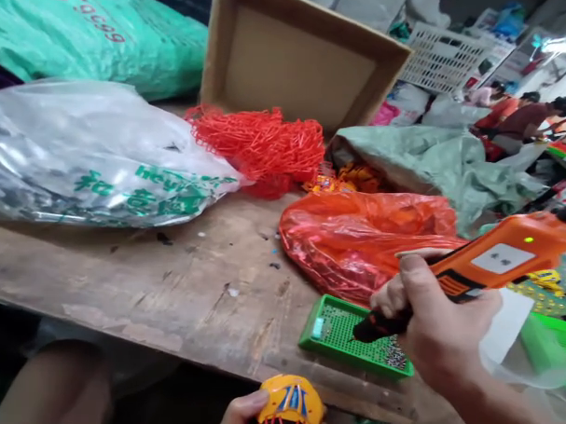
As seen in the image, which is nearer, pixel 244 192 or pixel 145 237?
pixel 145 237

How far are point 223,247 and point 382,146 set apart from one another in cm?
41.1

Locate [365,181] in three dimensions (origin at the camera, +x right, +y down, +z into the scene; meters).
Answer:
(0.195, -0.092, 0.715)

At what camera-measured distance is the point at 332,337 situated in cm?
33.2

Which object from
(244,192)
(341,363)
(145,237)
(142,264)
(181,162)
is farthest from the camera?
(244,192)

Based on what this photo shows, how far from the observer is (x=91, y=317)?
288 mm

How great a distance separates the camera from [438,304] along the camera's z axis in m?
0.185

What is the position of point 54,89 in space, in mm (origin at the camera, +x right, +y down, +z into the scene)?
(-266, -186, 399)

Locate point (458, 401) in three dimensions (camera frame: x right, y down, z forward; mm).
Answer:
(135, 191, 191)

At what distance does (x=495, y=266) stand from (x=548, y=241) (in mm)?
32

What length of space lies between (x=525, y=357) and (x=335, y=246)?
0.393 metres

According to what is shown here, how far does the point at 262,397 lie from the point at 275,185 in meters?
0.447

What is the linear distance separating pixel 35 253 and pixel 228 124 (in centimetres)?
35.3

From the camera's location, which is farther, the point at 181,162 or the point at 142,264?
the point at 181,162

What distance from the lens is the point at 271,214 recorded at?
55.1 centimetres

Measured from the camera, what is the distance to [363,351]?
12.73 inches

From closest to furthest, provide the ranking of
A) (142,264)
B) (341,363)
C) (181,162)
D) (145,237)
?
(341,363), (142,264), (145,237), (181,162)

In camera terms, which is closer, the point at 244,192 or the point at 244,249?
the point at 244,249

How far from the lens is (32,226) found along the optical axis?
37.6 centimetres

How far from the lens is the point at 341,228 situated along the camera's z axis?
0.412 metres

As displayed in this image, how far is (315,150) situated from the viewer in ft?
1.954

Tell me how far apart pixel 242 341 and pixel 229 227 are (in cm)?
24.2

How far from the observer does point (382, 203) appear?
1.514 ft
